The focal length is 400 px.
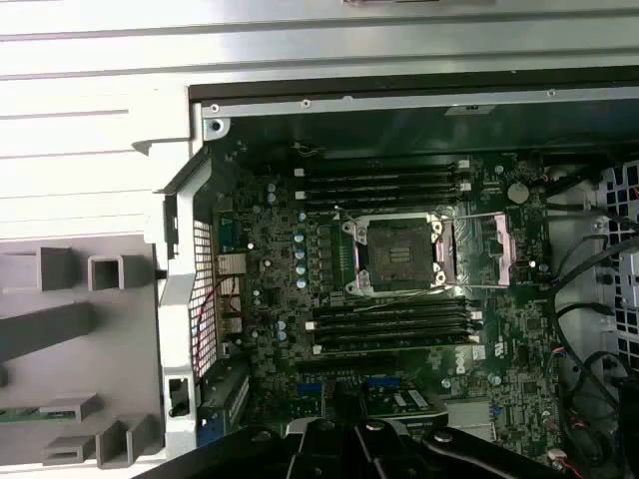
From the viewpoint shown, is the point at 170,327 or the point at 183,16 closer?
the point at 170,327

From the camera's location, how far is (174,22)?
38.3 cm

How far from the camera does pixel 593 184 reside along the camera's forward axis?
0.387 metres

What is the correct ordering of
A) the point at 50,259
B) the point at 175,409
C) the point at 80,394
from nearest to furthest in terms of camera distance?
the point at 175,409 → the point at 50,259 → the point at 80,394

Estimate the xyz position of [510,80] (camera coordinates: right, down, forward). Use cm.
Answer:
(10.7, -9.1, 21.7)

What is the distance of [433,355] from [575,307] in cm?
14.7

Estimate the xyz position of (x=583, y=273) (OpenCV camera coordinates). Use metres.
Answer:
(0.260, 0.028, 0.383)

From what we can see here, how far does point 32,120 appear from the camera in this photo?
1.247 feet

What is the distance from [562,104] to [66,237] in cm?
42.0

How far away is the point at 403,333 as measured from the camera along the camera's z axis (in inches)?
14.18

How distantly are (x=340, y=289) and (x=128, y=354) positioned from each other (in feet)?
0.688

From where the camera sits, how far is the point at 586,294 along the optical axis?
0.382 metres

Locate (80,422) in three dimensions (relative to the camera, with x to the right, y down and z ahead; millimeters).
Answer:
(-223, 167, 367)

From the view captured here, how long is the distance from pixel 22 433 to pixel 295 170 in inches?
13.89

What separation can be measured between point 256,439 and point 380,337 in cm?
27.1

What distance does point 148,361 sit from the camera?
0.371 metres

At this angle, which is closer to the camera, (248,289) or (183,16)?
(248,289)

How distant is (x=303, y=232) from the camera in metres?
0.362

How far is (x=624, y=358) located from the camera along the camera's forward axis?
0.366m

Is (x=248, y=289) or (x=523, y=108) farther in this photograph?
(x=248, y=289)

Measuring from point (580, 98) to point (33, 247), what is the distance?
451 millimetres

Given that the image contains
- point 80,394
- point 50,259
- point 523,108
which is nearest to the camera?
point 523,108

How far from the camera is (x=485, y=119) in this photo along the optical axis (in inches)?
10.13
